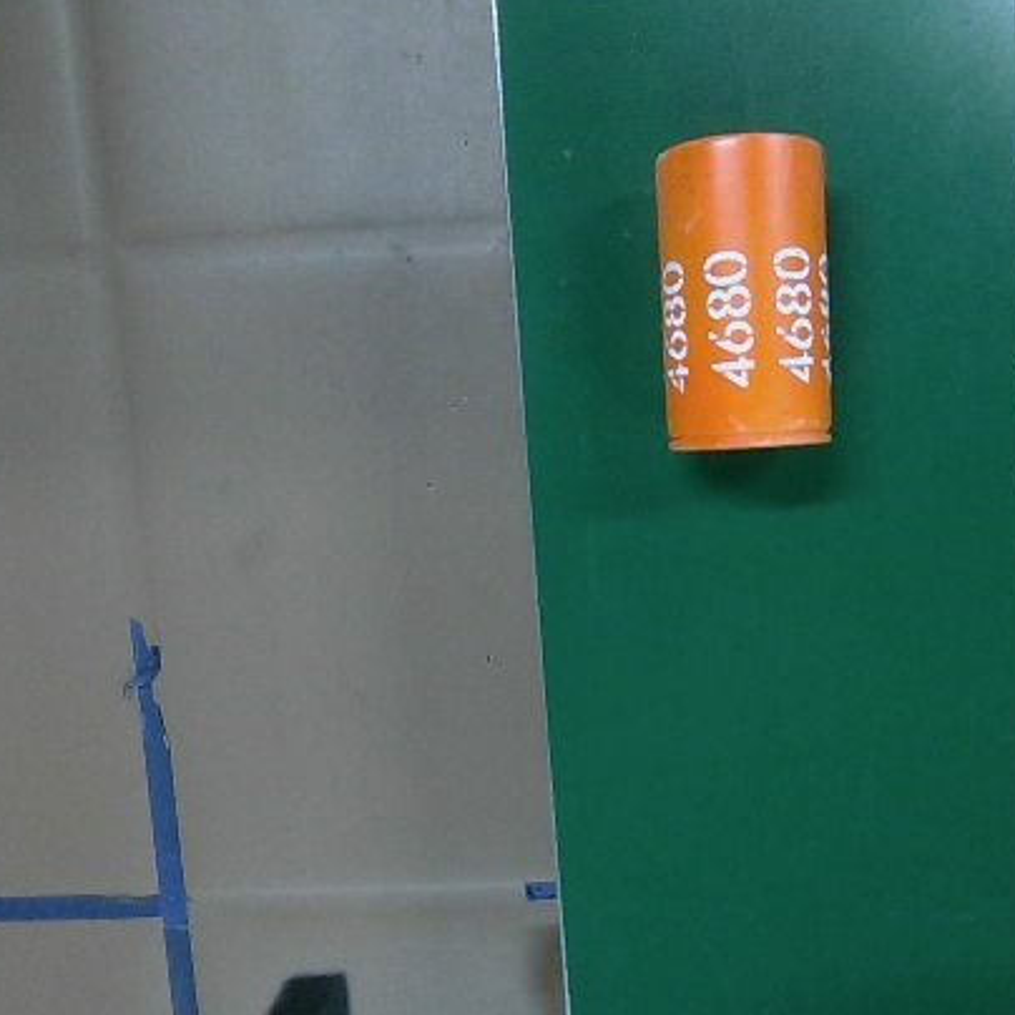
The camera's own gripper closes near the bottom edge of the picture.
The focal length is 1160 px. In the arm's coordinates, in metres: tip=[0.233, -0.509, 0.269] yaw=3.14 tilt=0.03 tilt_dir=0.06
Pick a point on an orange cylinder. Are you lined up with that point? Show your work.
Orange cylinder: at (744, 287)
Going straight down, the gripper lands at: (676, 703)
Gap right in the image ≈ 0.019 m
Gap up in the image ≈ 0.119 m
Image right, in the arm's axes = (cos(yaw), sin(yaw)) = (cos(3.14), sin(3.14)) = (-1.000, 0.002)
Image up, in the arm's axes = (-sin(yaw), cos(yaw)) = (-0.002, -1.000)
Move = gap right × image right + gap up × image up = 0.019 × (-1.000, 0.002) + 0.119 × (-0.002, -1.000) = (-0.019, -0.119) m
Goal = tip + move = (0.233, -0.509) + (-0.019, -0.119) = (0.214, -0.628) m
Distance to move = √((-0.019)² + (-0.119)²) = 0.121 m
Lined up (within 0.02 m)? 0.121 ≥ 0.02, so no
